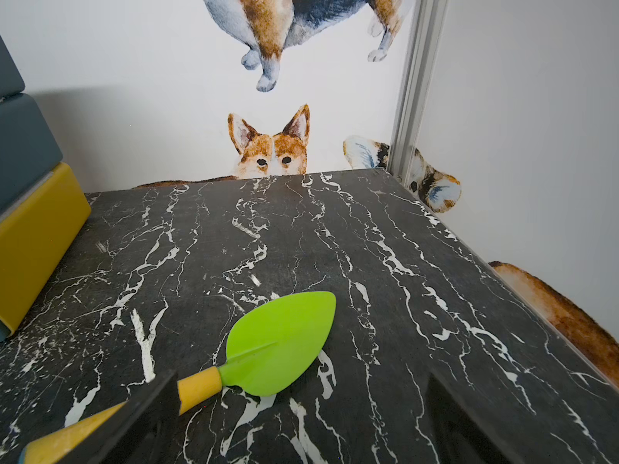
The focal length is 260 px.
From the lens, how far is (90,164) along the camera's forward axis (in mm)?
442

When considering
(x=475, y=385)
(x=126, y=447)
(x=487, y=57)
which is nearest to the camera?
(x=126, y=447)

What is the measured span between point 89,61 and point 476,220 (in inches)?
24.06

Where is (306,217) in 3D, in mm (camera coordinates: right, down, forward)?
(-6, -19, 375)

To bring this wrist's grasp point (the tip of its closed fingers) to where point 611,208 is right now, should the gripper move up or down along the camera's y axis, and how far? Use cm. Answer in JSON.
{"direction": "up", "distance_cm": 7.2}

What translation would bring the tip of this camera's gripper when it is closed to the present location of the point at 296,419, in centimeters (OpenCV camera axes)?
(-0.8, 6.8, 8.2)

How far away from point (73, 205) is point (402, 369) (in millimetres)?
423

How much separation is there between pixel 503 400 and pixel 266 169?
1.465ft

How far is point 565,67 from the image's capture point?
0.27m

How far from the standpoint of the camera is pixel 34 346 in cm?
21.5

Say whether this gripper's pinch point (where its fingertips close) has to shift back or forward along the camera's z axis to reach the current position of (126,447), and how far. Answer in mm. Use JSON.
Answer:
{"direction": "back", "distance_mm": 32}

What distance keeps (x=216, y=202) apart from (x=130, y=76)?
21.9cm

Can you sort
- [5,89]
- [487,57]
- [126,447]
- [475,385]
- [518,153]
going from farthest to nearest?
[487,57] > [518,153] > [5,89] > [475,385] > [126,447]

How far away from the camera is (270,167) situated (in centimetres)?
50.3

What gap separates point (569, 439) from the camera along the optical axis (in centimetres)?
17.0

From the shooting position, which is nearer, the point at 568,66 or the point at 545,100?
the point at 568,66

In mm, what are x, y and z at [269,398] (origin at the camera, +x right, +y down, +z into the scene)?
(-29, 113, 187)

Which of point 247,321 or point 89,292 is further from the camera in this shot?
point 89,292

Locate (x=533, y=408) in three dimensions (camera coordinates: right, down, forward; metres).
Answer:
(0.156, 0.115, 0.183)

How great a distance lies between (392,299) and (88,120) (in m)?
0.51

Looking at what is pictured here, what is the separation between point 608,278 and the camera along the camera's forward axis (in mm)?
255

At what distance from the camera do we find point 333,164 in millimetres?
523

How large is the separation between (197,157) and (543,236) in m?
0.52

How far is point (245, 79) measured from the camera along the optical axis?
0.43m

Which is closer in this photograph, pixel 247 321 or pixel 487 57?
pixel 247 321

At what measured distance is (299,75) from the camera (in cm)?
44.1

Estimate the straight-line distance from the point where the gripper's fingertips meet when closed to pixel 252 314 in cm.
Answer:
14.9
